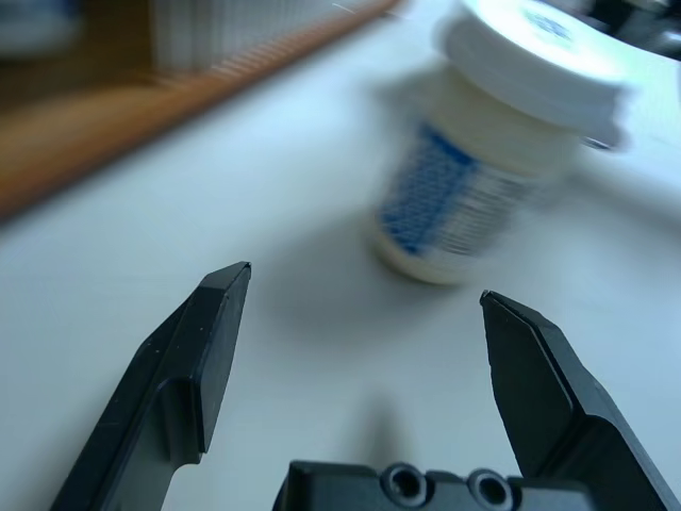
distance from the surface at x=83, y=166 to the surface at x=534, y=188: 0.169 meters
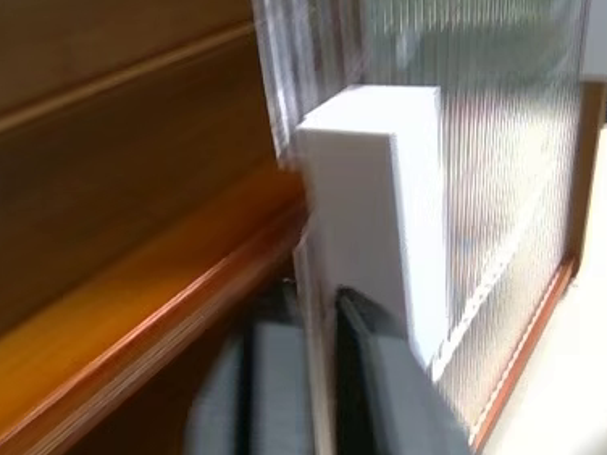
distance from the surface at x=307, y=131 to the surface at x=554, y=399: 0.276 meters
